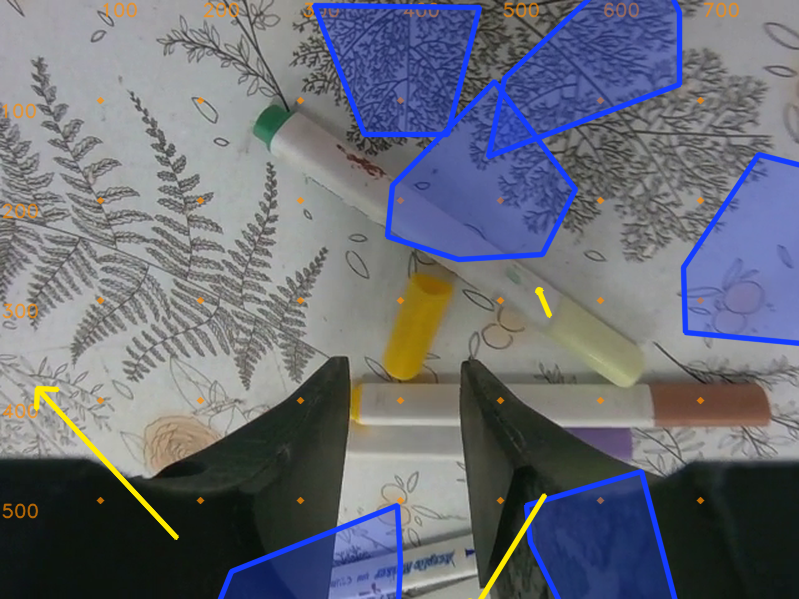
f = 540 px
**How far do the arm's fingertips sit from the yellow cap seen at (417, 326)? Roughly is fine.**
about 14 millimeters

